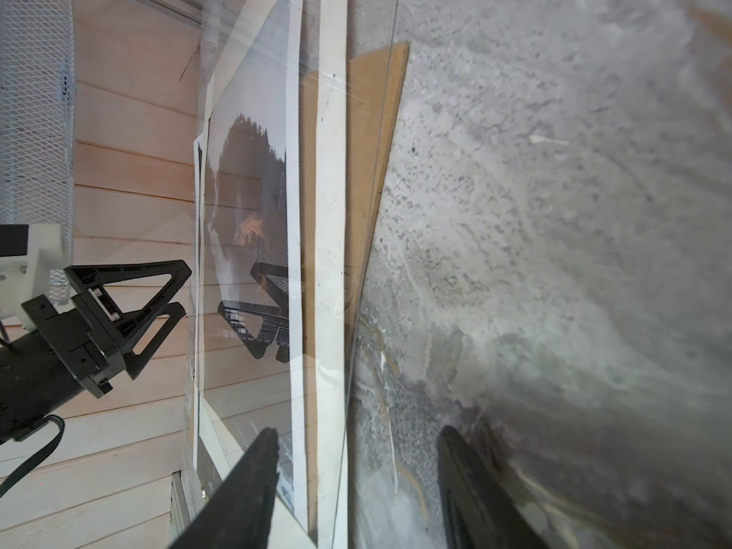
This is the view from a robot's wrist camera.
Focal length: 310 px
Query: Could you check if the surface at (666, 339) is closer to the camera than 10cm? Format: JSON
Result: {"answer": true}
Query: Which is the more distant of the surface at (363, 61) and the surface at (504, 35)? Format: JSON
Result: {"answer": "surface at (363, 61)"}
Query: How far apart, point to point, are the surface at (363, 61) and the surface at (63, 282)? (in cm) Format: JSON
Result: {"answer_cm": 31.3}
Query: What distance is the surface at (191, 386) from the camera at? (in cm) Format: JSON
Result: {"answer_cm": 42.6}
